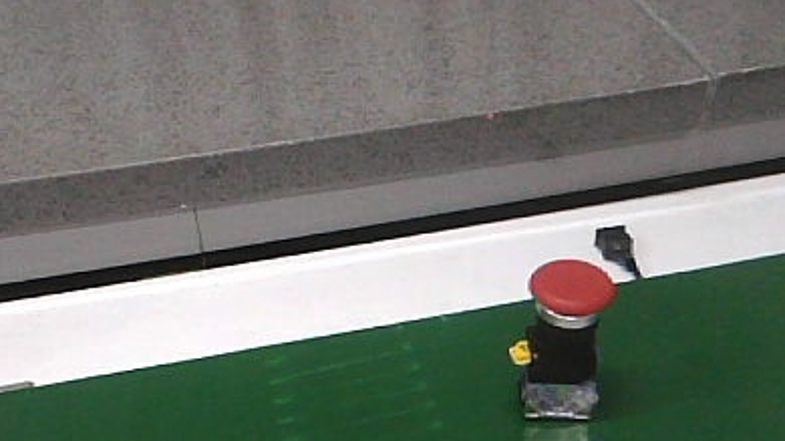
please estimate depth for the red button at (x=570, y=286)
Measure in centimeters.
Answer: 45.9 centimeters
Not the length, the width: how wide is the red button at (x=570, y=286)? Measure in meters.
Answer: 0.038 meters
